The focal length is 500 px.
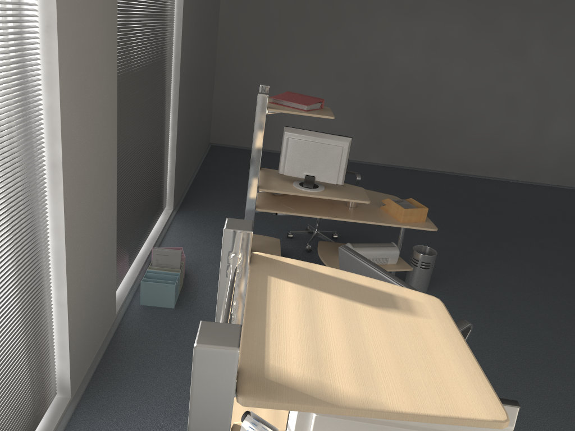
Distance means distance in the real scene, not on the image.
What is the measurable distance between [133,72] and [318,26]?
4.76 m

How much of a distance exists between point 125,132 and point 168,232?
165 cm

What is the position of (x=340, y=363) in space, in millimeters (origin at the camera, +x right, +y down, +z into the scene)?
(99, 278, 932)

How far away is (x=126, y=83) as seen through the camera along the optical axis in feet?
10.7

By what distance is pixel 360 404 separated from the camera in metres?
0.84

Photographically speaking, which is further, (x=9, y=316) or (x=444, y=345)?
(x=9, y=316)

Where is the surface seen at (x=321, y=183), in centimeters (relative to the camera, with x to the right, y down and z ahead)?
(27, -25, 394)

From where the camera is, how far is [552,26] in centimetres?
757

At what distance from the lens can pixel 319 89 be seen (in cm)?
785

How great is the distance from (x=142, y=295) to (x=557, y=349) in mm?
3141

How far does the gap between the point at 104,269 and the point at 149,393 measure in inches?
30.4

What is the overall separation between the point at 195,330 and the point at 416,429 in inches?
98.1

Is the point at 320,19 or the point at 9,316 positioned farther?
the point at 320,19

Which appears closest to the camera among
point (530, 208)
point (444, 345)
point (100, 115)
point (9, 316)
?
point (444, 345)

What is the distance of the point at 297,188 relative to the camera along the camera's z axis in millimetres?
3738

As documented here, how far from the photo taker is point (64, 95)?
2110mm

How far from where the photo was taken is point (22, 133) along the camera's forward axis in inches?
74.9

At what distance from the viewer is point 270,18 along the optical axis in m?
7.46

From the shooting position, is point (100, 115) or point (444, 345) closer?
point (444, 345)

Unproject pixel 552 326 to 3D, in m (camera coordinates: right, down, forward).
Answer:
(2.18, 0.91, 4.11)

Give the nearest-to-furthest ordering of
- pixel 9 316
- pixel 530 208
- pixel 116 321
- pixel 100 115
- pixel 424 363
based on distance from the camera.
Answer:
pixel 424 363, pixel 9 316, pixel 100 115, pixel 116 321, pixel 530 208

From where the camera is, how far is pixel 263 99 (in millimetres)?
3392

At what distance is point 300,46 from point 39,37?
19.9 feet
